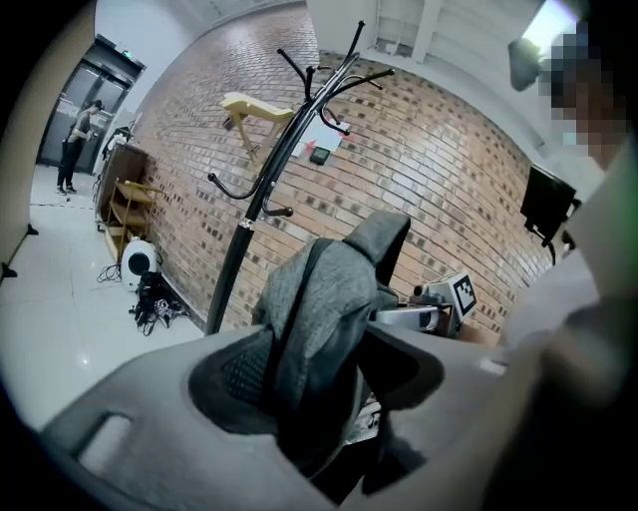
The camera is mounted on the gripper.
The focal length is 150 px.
Q1. how far away is pixel [297, 139] from the camera in this shot
(A) 59.7 centimetres
(B) 34.3 centimetres
(C) 11.3 centimetres
(D) 19.7 centimetres
A1. B

Q2. how far away is pixel [295, 183] from the camera in this shot
(A) 49.6 centimetres
(B) 32.7 centimetres
(C) 75.2 centimetres
(D) 114.1 centimetres
A2. C

Q3. how far away is pixel [270, 259] from the camera in this shot
(A) 39.8 centimetres
(B) 79.9 centimetres
(C) 19.9 centimetres
(D) 9.9 centimetres
A3. B

Q4. how far away is pixel [390, 181] from the camera in this shot
(A) 145.5 centimetres
(B) 311.8 centimetres
(C) 667.9 centimetres
(D) 67.9 centimetres
A4. D

Q5. how far away is pixel [413, 150] from the camera in this shot
(A) 64.5 centimetres
(B) 114.0 centimetres
(C) 36.5 centimetres
A5. A

Q6. how far away is pixel [455, 317] from the camera in this shot
(A) 6.8 centimetres
(B) 15.9 centimetres
(C) 4.4 centimetres
(D) 10.4 centimetres
A6. B

